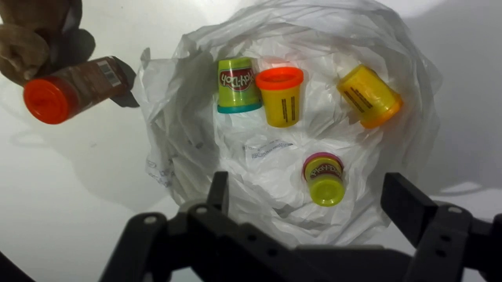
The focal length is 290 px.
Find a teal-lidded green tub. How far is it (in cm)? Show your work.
Pixel: (237, 85)
Edge pixels: (235, 58), (240, 112)
Size in the image = sqrt((240 - 235)**2 + (112 - 58)**2) = 54 px
Physical size ~ 5.6 cm
Distance from the camera = focal length * physical size / size in the image = 290 * 5.6 / 54 = 30.1 cm
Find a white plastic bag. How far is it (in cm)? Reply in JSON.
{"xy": [182, 118], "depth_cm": 35.0}
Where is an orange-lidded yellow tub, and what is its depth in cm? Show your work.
Pixel: (366, 96)
Edge pixels: (349, 72), (388, 119)
Size in the image = sqrt((388 - 349)**2 + (119 - 72)**2) = 61 px
Physical size ~ 6.3 cm
Distance from the camera = focal length * physical size / size in the image = 290 * 6.3 / 61 = 30.0 cm
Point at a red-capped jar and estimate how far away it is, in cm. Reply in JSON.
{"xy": [88, 85], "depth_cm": 28.6}
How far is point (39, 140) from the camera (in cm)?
40.8
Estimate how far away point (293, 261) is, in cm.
8.0
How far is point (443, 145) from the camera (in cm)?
34.9
